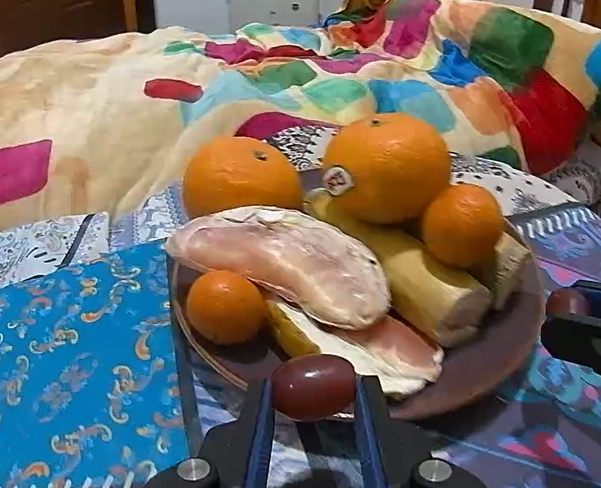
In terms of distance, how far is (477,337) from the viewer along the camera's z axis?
186mm

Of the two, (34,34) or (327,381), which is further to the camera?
(34,34)

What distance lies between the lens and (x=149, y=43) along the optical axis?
0.746 metres

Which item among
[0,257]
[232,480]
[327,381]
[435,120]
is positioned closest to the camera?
[232,480]

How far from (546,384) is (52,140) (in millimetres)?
535

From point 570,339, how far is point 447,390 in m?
0.054

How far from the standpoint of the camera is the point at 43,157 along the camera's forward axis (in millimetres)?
425

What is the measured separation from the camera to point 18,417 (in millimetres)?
163

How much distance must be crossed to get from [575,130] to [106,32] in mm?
2423

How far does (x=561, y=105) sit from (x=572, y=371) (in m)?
0.509

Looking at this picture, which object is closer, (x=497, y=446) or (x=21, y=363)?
(x=497, y=446)

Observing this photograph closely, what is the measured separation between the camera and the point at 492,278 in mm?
181

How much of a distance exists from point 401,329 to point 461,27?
2.327ft

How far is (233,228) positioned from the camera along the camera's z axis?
19.3 cm

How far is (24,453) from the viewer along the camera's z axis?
0.488 feet

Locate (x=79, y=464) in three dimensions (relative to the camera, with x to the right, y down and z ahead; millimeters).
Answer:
(-98, 93, 148)

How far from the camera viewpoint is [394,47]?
82.6 cm

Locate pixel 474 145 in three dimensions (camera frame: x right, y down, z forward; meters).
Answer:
(0.226, -0.132, 0.514)

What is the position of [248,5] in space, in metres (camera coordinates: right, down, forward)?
(-0.208, -0.937, 1.465)

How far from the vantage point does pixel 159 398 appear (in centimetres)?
17.6

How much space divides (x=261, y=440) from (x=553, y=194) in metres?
0.309

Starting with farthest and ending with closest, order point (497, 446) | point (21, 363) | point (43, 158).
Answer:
point (43, 158), point (21, 363), point (497, 446)

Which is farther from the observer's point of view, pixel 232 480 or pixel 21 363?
pixel 21 363
